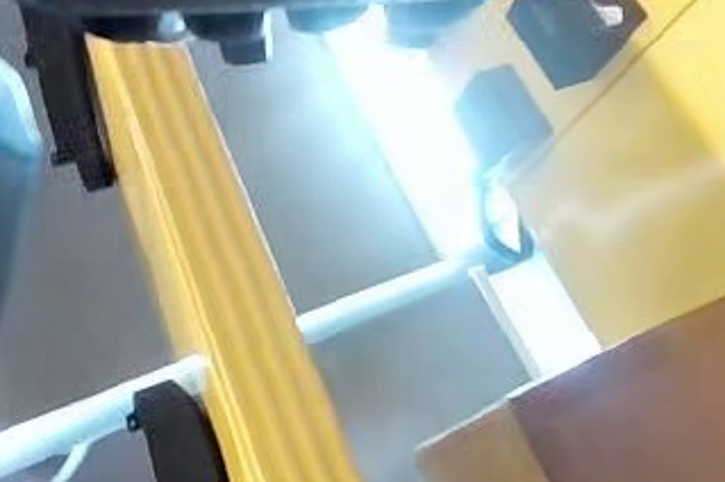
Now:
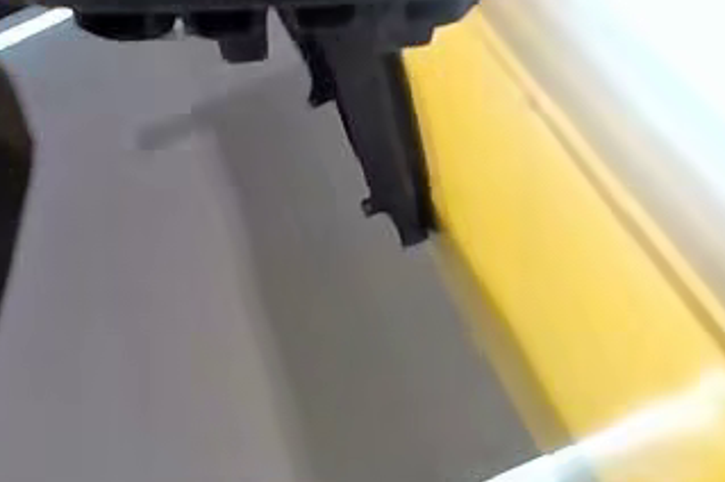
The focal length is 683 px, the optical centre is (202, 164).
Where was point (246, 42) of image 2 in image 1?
on the gripper
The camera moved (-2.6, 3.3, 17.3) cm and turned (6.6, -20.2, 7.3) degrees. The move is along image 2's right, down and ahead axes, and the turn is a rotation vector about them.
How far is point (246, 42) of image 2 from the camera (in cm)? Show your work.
Same point in image 1: it moves with the camera, so can't triangulate
Estimated depth ≈ 11.0 cm
